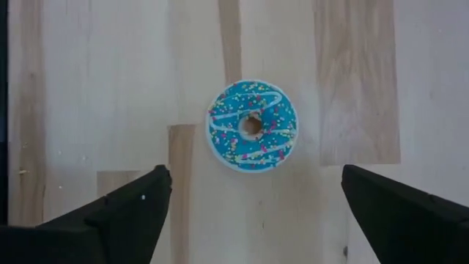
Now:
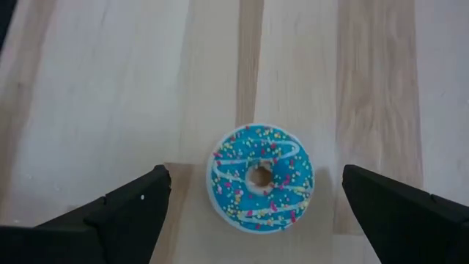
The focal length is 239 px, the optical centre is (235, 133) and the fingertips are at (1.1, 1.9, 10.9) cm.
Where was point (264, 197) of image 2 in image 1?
[256, 142]
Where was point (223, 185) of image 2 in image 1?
[219, 136]
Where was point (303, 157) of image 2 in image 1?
[286, 104]
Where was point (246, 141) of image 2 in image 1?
[235, 97]
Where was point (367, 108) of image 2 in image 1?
[346, 53]
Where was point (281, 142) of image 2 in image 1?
[265, 94]
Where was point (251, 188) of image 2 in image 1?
[245, 136]
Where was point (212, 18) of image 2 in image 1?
out of view
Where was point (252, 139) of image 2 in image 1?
[239, 94]
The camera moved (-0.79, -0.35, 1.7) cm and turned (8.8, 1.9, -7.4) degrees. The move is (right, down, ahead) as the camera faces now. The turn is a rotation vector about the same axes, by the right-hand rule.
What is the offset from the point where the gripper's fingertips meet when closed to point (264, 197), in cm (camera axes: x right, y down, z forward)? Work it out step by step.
Same point in image 1: (256, 142)
Lens distortion: small
With the camera's turn undone = (256, 142) rotated by (-8.8, -1.9, 7.4) degrees = (245, 181)
Parallax in x = 245 - 264 = -19 px
Pixels from centre = 245 - 235 = 10 px
Depth = (focal length * move right - pixels from centre * move ahead) / parallax = (239 * (-0.79) - 10 * 1.7) / (-19) = (-188.81 - 17) / (-19) = -205.81 / (-19) = 10.8 cm
Right of the camera = (x - centre x) * depth / focal length = (264 - 235) * 10.8 / 239 = 1.3 cm
Down from the camera = (y - centre y) * depth / focal length = (197 - 133) * 10.8 / 239 = 2.9 cm
From the fingertips = (right, down, depth) - fingertips = (1.3, 2.9, 10.8) - (1.1, 1.9, 10.9) = (0.2, 1.0, -0.1) cm
Would closing now pinch that exact spot? yes
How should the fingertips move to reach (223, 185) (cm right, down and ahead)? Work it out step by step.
Same point in image 1: (219, 136)
Lens distortion: small
With the camera's turn undone = (219, 136) rotated by (-8.8, -1.9, 7.4) degrees = (208, 170)
Parallax in x = 208 - 223 = -15 px
Pixels from centre = 208 - 235 = -27 px
Depth = (focal length * move right - pixels from centre * move ahead) / parallax = (239 * (-0.79) - (-27) * 1.7) / (-15) = (-188.81 - (-45.9)) / (-15) = -142.91 / (-15) = 9.5 cm
Right of the camera = (x - centre x) * depth / focal length = (223 - 235) * 9.5 / 239 = -0.5 cm
Down from the camera = (y - centre y) * depth / focal length = (185 - 133) * 9.5 / 239 = 2.1 cm
From the fingertips = (right, down, depth) - fingertips = (-0.5, 2.1, 9.5) - (1.1, 1.9, 10.9) = (-1.6, 0.2, -1.4) cm
Would closing now pinch that exact spot? yes
